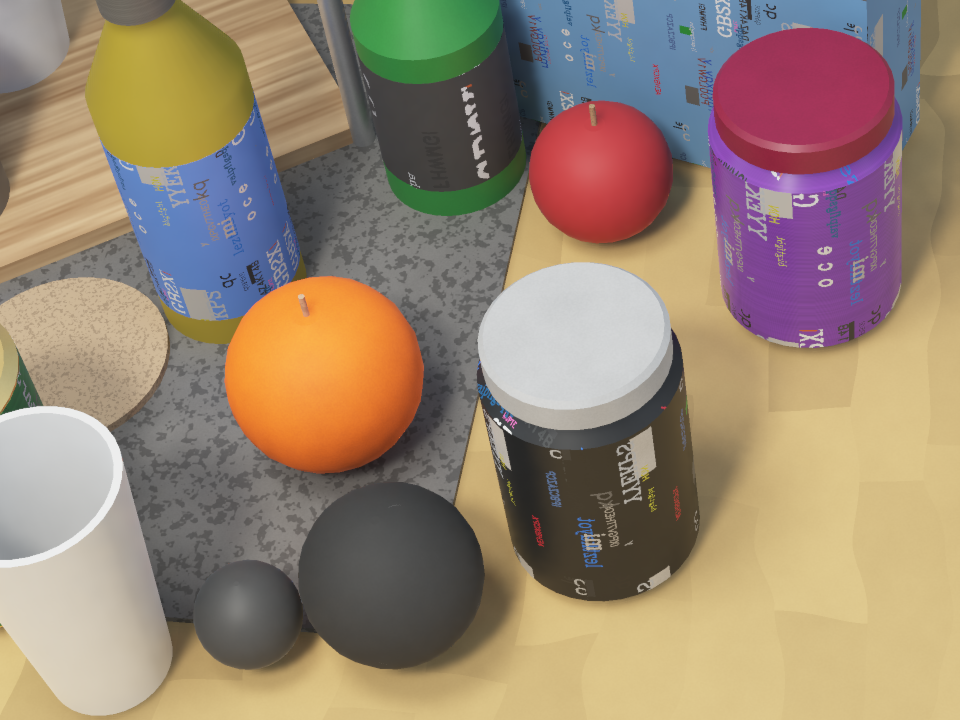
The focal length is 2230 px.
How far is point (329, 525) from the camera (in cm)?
77.9
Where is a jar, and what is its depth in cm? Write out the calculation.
Position in the image: (589, 430)
Opposite edges: (490, 444), (688, 419)
Span in pixels = sqrt((688 - 490)**2 + (444 - 419)**2) = 200 px
Actual span ~ 6.9 cm
Distance = focal length * actual span / span in pixels = 2230 * 6.9 / 200 = 76.9 cm
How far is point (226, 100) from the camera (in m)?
0.840
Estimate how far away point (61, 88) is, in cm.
103.1
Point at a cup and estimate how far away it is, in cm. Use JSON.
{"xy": [86, 581], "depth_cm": 74.6}
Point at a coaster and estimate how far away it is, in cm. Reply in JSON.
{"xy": [90, 345], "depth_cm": 93.0}
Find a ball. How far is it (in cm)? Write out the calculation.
Position in the image: (391, 575)
Opposite edges: (298, 575), (484, 575)
Span in pixels = 484 - 298 = 186 px
Actual span ~ 6.5 cm
Distance = focal length * actual span / span in pixels = 2230 * 6.5 / 186 = 77.9 cm
